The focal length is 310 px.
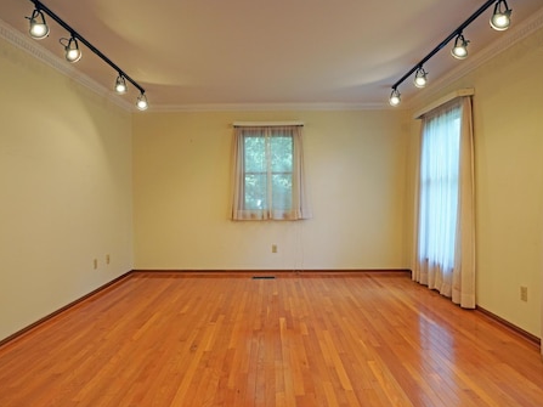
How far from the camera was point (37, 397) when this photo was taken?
6.10 ft

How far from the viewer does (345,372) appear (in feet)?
7.07

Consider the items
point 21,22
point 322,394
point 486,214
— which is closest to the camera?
point 322,394

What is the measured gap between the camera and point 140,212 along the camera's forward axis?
490 cm

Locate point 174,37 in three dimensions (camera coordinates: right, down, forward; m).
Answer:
(-0.86, -1.46, 2.65)

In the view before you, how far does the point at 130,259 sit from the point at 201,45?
3.47 m

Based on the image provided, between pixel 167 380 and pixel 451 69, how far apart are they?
4141 mm

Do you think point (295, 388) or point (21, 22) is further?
point (21, 22)

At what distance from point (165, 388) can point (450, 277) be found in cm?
327

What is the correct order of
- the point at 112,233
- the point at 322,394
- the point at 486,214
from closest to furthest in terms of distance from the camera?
the point at 322,394 → the point at 486,214 → the point at 112,233

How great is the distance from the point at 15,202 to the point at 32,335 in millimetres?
1194

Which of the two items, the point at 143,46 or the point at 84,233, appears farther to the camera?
the point at 84,233

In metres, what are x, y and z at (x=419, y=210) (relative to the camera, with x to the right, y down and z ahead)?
(2.05, 0.10, 4.31)

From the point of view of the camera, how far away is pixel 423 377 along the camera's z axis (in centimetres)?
212

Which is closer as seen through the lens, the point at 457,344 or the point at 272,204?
the point at 457,344

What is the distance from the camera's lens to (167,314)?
3233 millimetres

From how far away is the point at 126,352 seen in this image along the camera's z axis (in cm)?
242

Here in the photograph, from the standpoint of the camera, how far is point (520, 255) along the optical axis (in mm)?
2731

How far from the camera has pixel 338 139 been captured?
486 cm

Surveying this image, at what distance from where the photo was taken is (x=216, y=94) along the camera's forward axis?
426 cm

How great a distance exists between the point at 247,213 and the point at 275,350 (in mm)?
2607

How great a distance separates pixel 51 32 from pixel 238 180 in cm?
281

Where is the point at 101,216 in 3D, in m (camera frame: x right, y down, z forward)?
(-2.25, 0.17, 3.99)
